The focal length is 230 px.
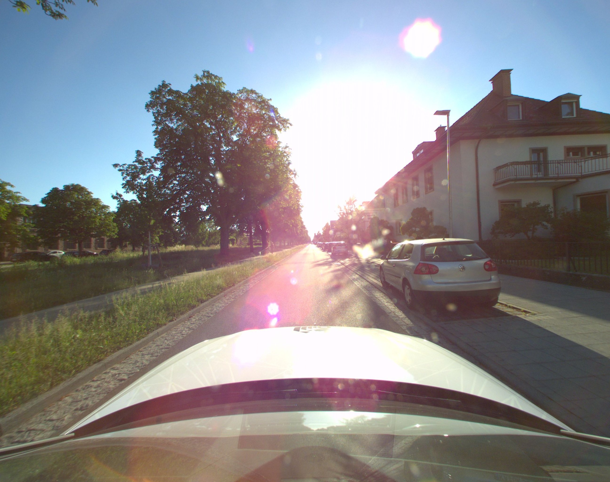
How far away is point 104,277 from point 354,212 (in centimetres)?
3606

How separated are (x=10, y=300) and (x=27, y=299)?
408mm

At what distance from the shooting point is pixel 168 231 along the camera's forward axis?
20904mm

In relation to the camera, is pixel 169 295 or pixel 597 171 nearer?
pixel 169 295

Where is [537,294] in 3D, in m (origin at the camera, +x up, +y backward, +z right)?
(-1.23, -5.21, 5.21)

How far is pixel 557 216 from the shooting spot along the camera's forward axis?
1369 cm

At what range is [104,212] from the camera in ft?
115

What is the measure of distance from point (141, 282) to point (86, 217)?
32840 mm

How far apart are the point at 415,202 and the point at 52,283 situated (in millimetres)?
22970

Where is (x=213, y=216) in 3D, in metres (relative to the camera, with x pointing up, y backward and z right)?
(2.43, -23.86, -10.00)

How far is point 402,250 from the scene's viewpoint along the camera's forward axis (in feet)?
18.8

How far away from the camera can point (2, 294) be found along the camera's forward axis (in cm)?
606

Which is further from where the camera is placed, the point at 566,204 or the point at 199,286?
the point at 566,204

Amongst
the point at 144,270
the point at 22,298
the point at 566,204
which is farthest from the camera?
the point at 566,204

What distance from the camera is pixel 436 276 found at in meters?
4.49

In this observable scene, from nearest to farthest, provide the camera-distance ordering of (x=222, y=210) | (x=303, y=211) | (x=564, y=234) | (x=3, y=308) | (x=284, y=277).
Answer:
(x=3, y=308), (x=284, y=277), (x=564, y=234), (x=222, y=210), (x=303, y=211)

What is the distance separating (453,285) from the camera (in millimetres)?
4358

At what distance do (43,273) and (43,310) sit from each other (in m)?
6.25

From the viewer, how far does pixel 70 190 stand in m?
32.0

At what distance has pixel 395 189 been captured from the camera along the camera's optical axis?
2562 cm

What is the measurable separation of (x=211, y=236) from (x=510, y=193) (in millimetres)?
71000

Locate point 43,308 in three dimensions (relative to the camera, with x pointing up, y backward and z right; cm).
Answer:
(-158, -533, -620)

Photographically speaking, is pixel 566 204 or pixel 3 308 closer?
pixel 3 308
